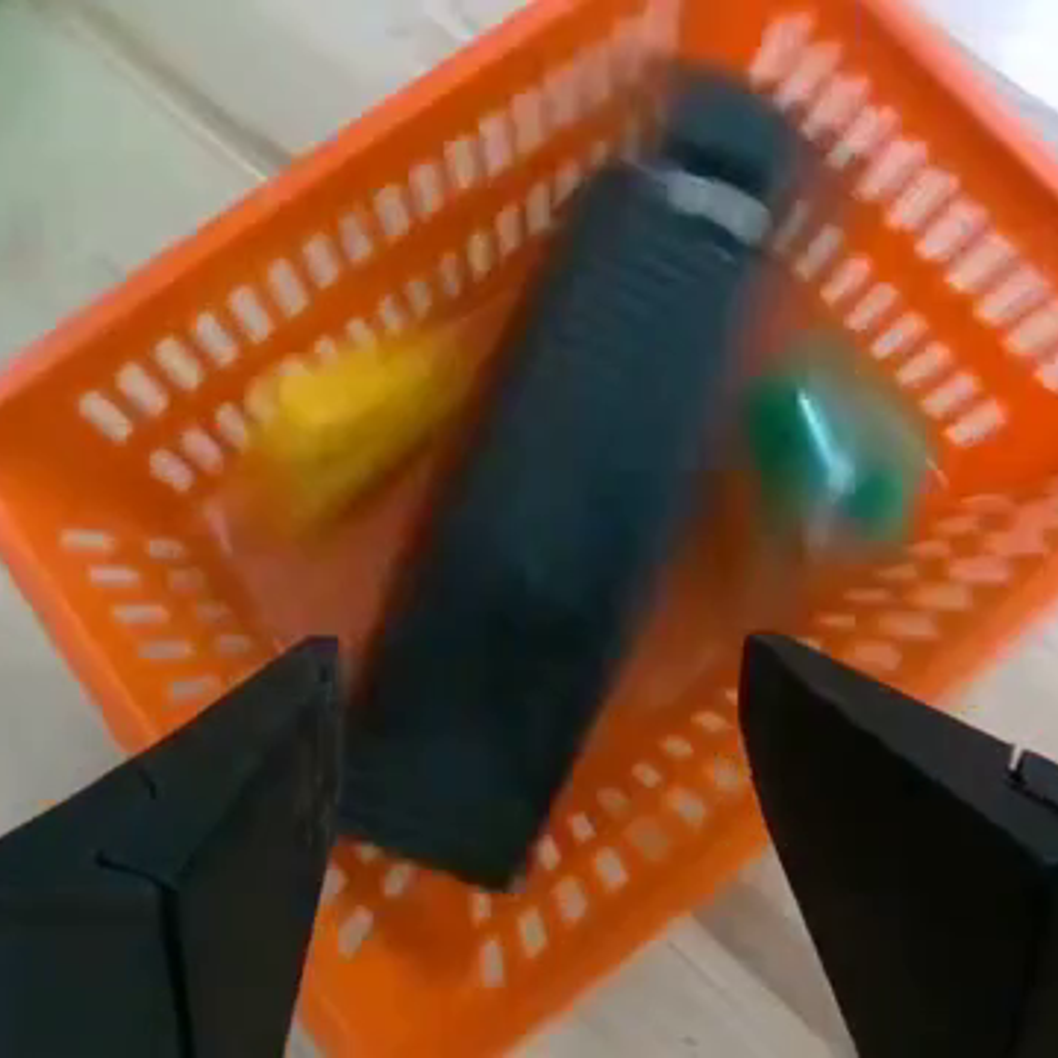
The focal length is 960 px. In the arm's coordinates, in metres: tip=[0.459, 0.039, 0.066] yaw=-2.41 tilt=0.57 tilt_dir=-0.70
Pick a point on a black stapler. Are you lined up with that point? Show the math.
Black stapler: pixel (551, 530)
Where the gripper would land: (568, 696)
Gap right in the picture ≈ -0.002 m
Gap up in the picture ≈ 0.026 m
Picture right, in the arm's axes = (cos(yaw), sin(yaw)) = (cos(-2.41), sin(-2.41)) = (-0.744, -0.668)
Picture up, in the arm's axes = (-sin(yaw), cos(yaw)) = (0.668, -0.744)
Move = gap right × picture right + gap up × picture up = -0.002 × (-0.744, -0.668) + 0.026 × (0.668, -0.744) = (0.019, -0.018) m
Target = tip + move = (0.459, 0.039) + (0.019, -0.018) = (0.478, 0.021) m
Length of the move = √(0.019² + (-0.018)²) = 0.026 m
Lined up (within 0.02 m)? 0.026 ≥ 0.02, so no
